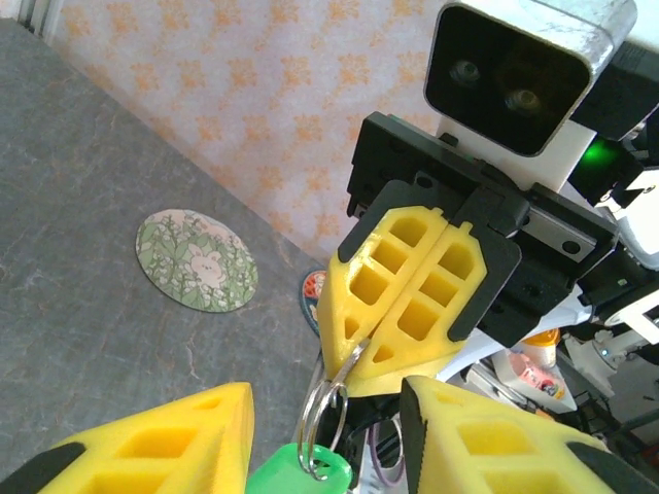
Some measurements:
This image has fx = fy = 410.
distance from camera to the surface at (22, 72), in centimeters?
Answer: 58.7 cm
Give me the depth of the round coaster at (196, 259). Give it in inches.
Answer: 22.2 in
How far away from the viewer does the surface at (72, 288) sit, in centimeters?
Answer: 43.1 cm
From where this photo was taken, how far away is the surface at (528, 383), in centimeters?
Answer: 88.5 cm
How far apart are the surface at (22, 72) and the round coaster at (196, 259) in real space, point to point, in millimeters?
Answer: 380 mm
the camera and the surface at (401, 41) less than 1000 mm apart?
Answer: yes
